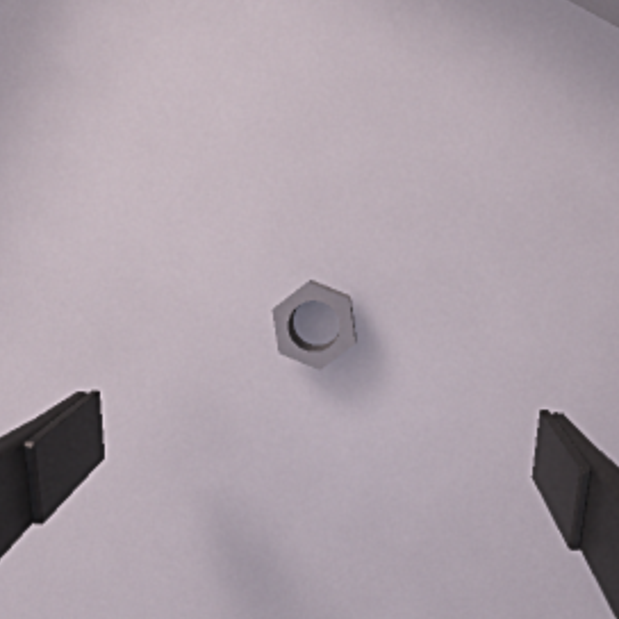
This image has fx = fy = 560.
**Question:** In this picture, how far from the camera is the surface at 362,164?
[A] 14 cm [B] 3 cm [C] 30 cm [D] 7 cm
**Answer:** [A]

**Question:** Depth of the tray at 394,101 from the viewer?
[A] 3 cm [B] 14 cm [C] 2 cm [D] 7 cm
**Answer:** [B]

**Question:** I'd like to know the distance between the surface at 362,164 and the nut at 315,351.
[A] 5 cm [B] 8 cm
**Answer:** [A]

**Question:** How far off is the nut at 315,351 from whoever took this picture?
[A] 21 cm [B] 14 cm
**Answer:** [B]

**Question:** Tell me how far into the scene the surface at 183,422 sits, measured from the camera.
[A] 30 cm [B] 16 cm
**Answer:** [B]

**Question:** If I'm looking through this camera, how far away is the surface at 554,260?
[A] 14 cm [B] 9 cm
**Answer:** [A]

**Question:** Compute the depth of the surface at 372,301 in camera coordinates.
[A] 7 cm [B] 10 cm [C] 15 cm
**Answer:** [C]

